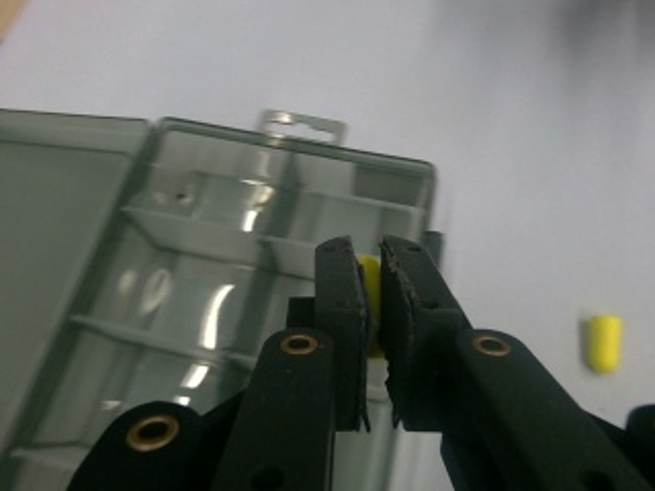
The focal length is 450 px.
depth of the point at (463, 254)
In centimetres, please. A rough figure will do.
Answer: 23 centimetres
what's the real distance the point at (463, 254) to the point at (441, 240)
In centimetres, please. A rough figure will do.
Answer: 4 centimetres
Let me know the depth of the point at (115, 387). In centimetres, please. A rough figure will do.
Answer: 20 centimetres
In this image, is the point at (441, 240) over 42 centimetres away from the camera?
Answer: no
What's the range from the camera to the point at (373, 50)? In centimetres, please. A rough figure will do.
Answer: 28 centimetres
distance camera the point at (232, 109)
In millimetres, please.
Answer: 263 millimetres
